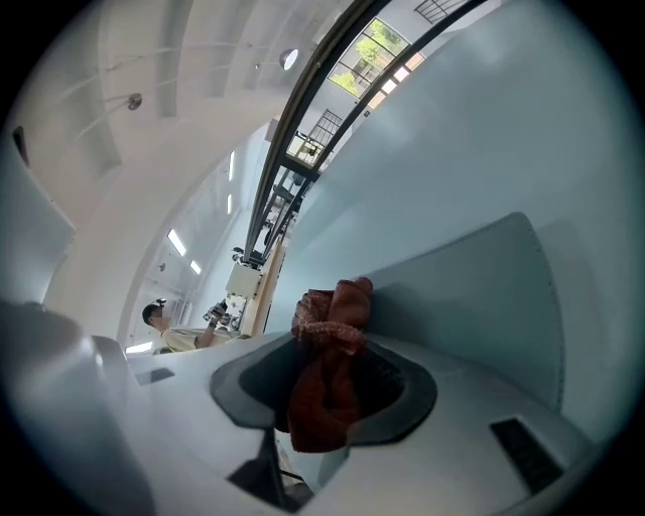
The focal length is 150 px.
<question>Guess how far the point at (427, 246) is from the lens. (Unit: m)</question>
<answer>0.102</answer>
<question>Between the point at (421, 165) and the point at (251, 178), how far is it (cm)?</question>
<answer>619.1</answer>
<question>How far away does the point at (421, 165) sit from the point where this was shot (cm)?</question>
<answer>13.2</answer>
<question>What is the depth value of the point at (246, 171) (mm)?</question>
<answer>4633</answer>
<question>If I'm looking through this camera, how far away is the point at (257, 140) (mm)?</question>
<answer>3698</answer>
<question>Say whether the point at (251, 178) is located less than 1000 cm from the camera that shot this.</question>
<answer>yes</answer>
